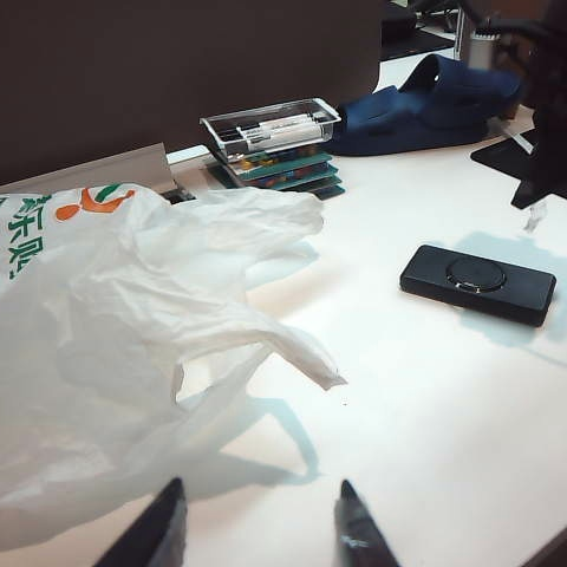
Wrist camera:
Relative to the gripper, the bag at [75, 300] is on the left.
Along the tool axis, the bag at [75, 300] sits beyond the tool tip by 20.2 centimeters.
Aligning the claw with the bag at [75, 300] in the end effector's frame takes 13.0 centimeters left and 7.9 centimeters down.
